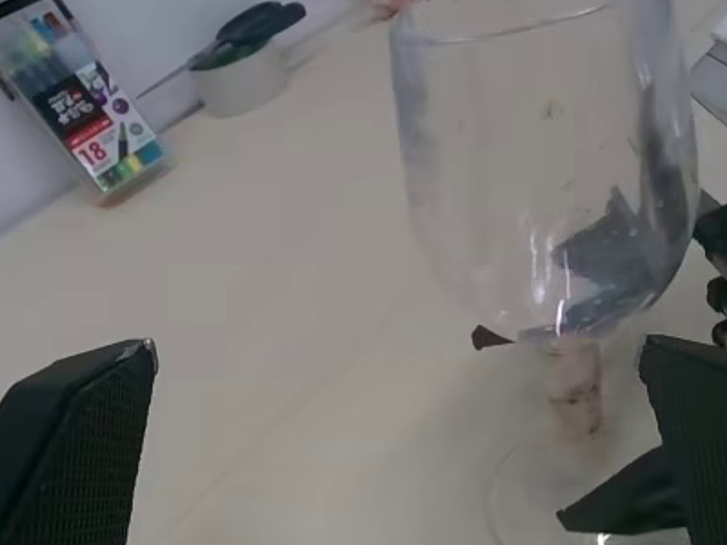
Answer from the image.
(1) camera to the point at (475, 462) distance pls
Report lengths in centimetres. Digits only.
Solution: 27.1
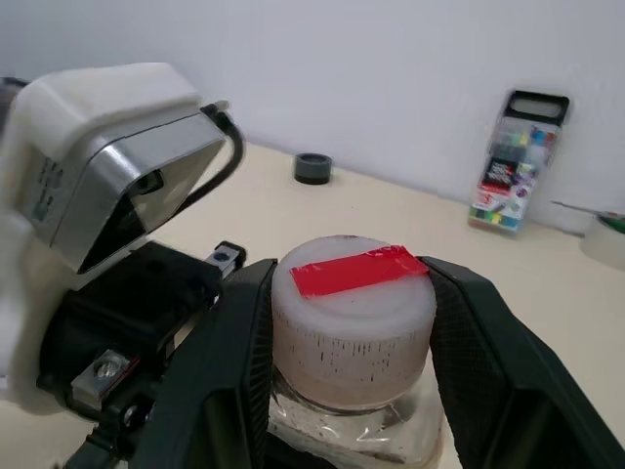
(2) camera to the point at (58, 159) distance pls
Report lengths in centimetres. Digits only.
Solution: 8.6
